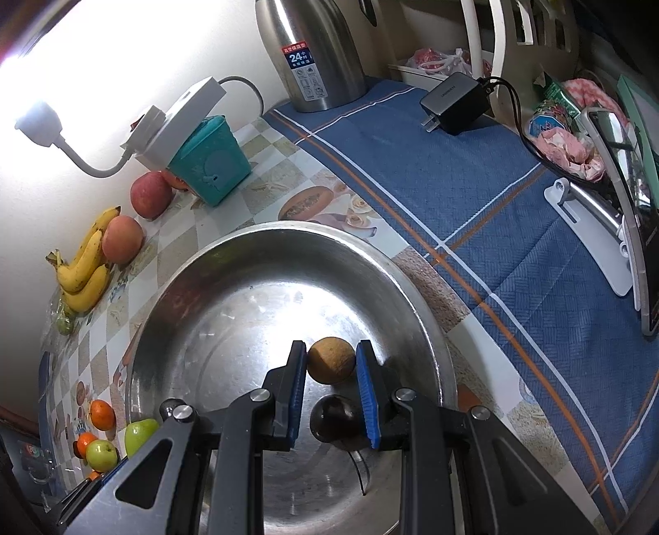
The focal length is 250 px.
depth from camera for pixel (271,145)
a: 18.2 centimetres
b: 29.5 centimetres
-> b
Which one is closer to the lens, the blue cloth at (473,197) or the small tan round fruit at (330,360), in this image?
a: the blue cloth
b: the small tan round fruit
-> b
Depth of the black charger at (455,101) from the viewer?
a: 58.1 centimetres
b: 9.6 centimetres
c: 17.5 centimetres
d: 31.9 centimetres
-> c
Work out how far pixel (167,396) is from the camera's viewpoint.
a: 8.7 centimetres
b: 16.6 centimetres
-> b
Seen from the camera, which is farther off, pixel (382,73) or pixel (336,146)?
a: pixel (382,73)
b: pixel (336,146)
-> a
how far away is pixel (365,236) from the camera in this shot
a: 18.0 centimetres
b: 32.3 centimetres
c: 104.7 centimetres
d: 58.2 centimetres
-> a
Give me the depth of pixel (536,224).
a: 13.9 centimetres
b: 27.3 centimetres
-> a
